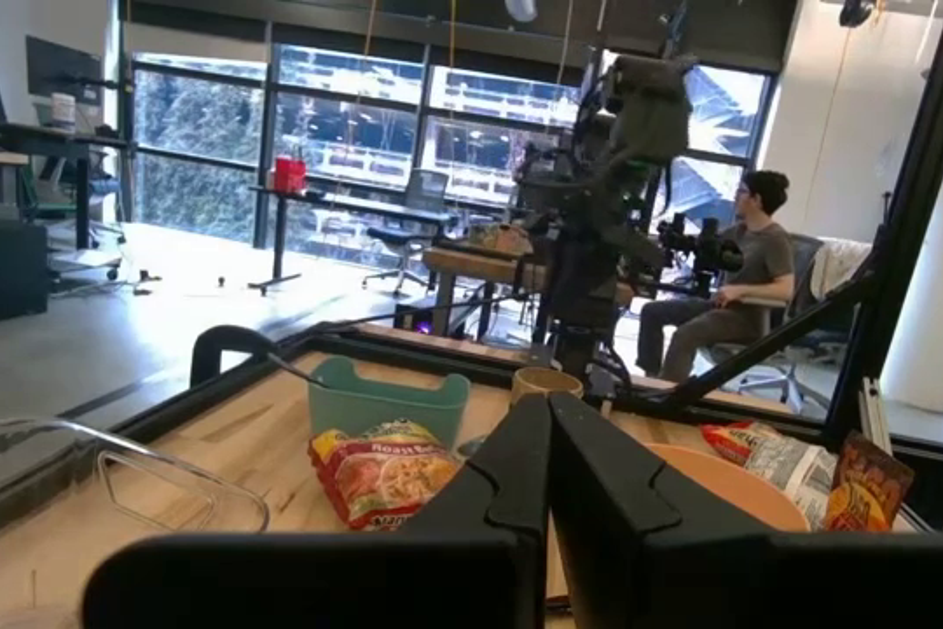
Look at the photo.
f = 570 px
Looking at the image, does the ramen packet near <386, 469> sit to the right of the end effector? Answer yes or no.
no

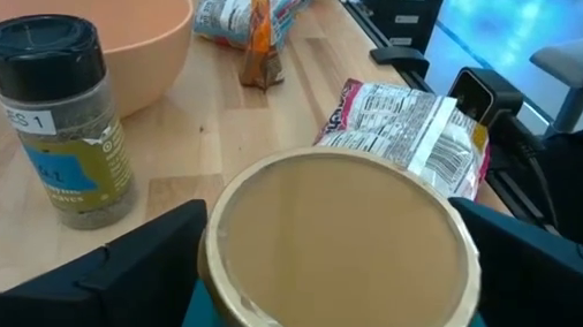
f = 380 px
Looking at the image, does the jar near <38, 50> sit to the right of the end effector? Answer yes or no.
no

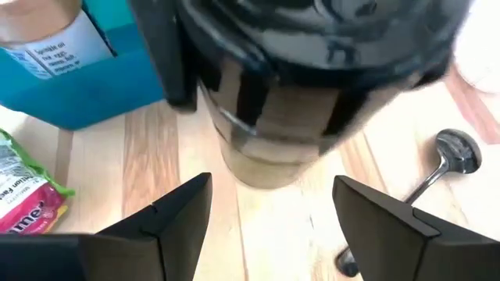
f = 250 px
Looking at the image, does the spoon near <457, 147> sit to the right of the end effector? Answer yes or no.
yes

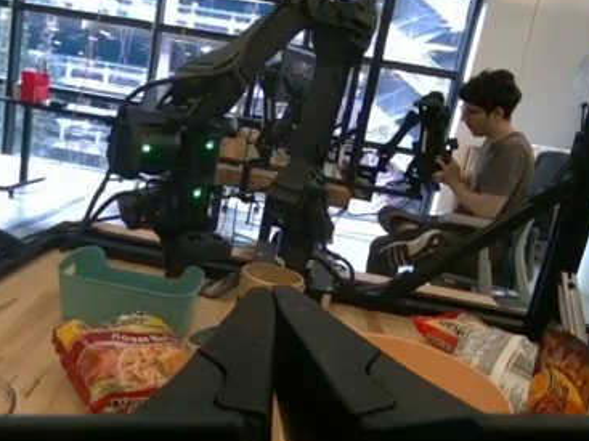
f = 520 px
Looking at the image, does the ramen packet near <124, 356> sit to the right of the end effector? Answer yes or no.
no

